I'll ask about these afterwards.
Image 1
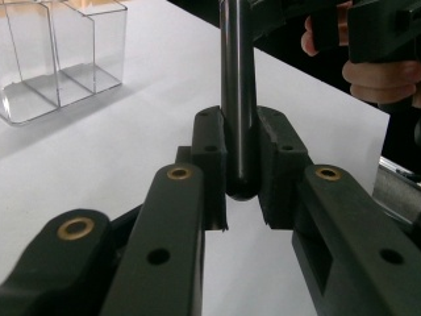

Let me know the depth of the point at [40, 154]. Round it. The camera is 0.24 metres from the point at [40, 154].
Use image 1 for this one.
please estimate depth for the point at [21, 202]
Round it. About 0.21 metres.
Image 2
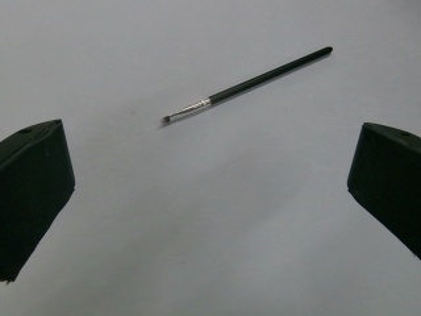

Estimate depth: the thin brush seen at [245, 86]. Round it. Somewhere near 0.20 metres.
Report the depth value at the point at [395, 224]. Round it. 0.08 metres.
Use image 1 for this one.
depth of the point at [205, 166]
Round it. I'd say 0.09 metres.
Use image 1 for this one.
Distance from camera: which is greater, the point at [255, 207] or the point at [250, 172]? The point at [255, 207] is the farther one.
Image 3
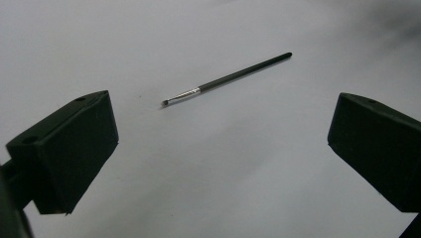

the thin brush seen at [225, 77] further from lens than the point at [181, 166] yes
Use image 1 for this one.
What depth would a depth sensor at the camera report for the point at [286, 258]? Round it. Its depth is about 0.23 metres.
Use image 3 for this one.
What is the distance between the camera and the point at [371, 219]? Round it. It's about 0.16 metres away.
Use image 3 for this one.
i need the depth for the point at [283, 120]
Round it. Roughly 0.19 metres from the viewpoint.
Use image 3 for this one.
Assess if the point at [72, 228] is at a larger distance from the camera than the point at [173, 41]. no
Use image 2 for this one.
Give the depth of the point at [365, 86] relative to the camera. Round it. Looks like 0.22 metres.
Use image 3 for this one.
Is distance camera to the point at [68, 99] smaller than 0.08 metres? no
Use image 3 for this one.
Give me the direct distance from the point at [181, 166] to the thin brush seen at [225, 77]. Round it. Approximately 0.09 metres.
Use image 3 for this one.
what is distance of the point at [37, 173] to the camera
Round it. 0.06 metres, roughly.
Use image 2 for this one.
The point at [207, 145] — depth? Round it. Roughly 0.18 metres.
